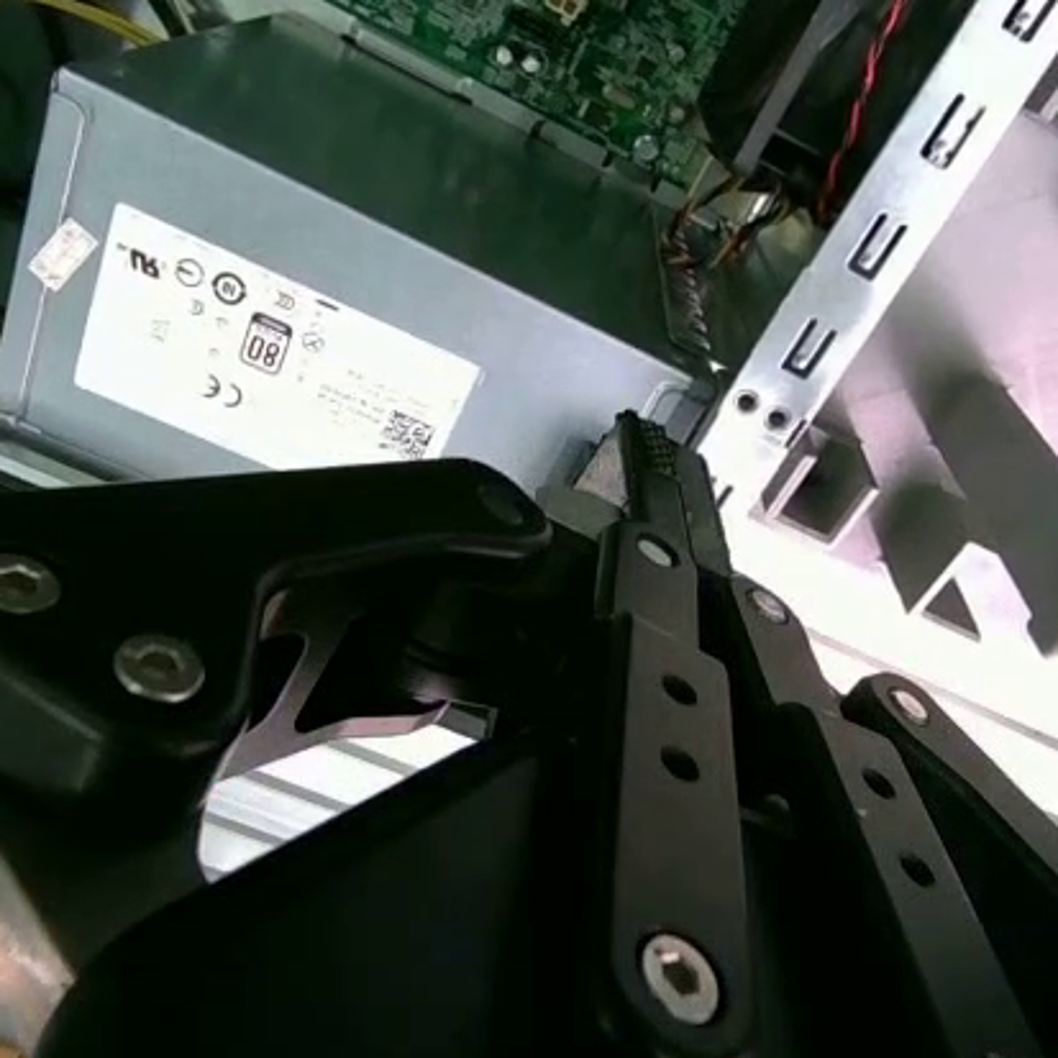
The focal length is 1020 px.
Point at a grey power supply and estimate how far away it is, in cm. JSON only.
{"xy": [298, 260], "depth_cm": 20.1}
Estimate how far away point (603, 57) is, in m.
0.306
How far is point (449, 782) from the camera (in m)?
0.081
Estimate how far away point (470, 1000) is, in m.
0.064
